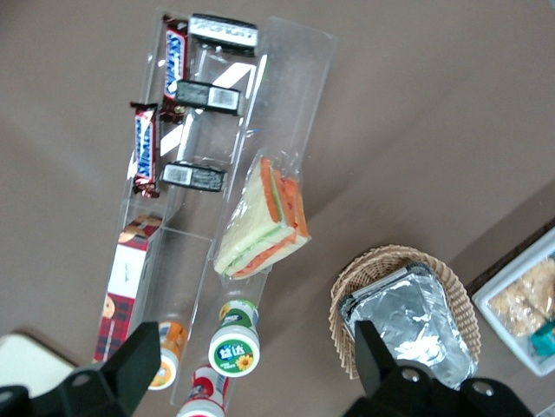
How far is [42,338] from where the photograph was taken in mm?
605

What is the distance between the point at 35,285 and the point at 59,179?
20.0 cm

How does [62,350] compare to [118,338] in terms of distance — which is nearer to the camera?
[118,338]

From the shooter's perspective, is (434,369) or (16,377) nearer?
(434,369)

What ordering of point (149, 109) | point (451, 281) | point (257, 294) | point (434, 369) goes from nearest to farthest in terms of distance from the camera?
point (257, 294)
point (149, 109)
point (451, 281)
point (434, 369)

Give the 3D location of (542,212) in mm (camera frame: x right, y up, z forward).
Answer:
(452, -6, 573)

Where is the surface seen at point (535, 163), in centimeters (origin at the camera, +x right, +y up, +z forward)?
(42.5, 7.6, 55.3)

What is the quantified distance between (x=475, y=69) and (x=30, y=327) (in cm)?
87.5

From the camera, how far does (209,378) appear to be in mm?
429

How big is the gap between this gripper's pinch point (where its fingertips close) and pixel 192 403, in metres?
0.31

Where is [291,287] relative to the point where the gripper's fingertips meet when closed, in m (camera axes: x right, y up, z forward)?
(0.028, -0.087, 0.439)

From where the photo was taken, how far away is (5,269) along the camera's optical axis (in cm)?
57.2

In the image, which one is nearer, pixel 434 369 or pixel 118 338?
pixel 118 338

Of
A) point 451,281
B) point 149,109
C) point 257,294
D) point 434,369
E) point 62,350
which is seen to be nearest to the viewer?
point 257,294

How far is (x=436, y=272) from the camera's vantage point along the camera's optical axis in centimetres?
54.7

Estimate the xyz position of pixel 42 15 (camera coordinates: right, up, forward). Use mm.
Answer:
(-348, 282, 482)

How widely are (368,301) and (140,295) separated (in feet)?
1.16

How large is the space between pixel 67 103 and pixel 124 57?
0.12 m

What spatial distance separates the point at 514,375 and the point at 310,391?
40.4 centimetres

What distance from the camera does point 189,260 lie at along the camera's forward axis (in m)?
0.57

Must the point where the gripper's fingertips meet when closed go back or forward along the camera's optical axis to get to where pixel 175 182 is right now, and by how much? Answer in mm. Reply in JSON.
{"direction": "forward", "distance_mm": 246}

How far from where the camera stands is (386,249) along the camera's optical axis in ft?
1.81

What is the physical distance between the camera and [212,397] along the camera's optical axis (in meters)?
0.40

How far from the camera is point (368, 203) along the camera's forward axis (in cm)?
56.2

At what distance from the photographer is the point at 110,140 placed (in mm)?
526

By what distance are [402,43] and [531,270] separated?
0.43 m

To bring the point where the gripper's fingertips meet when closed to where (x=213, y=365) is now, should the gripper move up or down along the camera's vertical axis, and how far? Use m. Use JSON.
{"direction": "down", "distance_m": 0.117}
